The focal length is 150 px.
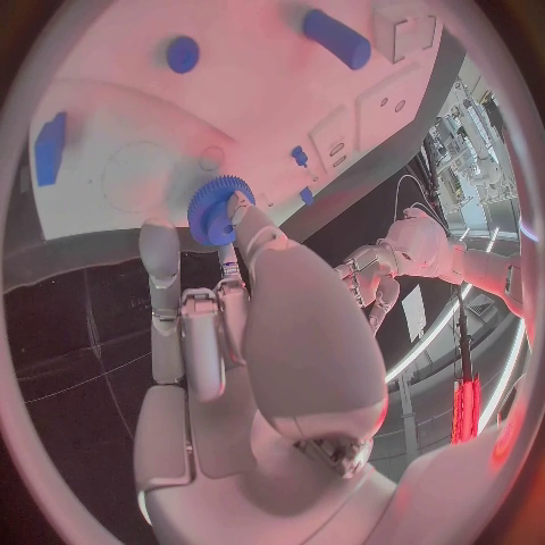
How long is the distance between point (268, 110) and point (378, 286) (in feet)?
0.84

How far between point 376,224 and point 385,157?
376 mm

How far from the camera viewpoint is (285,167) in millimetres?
184

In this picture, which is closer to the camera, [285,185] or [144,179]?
[144,179]

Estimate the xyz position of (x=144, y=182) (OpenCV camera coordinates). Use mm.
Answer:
(-103, -60, 95)

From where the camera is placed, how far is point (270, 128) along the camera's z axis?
11.8 cm

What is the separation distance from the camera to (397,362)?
84.8 centimetres

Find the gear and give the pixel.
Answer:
(218, 209)

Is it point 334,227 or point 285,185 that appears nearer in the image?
point 285,185

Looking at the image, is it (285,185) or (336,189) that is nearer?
(285,185)

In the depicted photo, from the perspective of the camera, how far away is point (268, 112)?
10.0 cm

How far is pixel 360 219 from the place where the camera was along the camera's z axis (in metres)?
0.62

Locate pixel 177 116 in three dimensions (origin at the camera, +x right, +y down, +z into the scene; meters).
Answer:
(-0.060, -0.084, 0.071)

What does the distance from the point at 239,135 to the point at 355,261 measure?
0.737 feet

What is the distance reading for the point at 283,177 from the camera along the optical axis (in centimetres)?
20.3

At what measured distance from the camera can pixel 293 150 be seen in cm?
16.0

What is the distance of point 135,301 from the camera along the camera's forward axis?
1.597 ft

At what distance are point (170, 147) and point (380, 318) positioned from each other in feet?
1.02
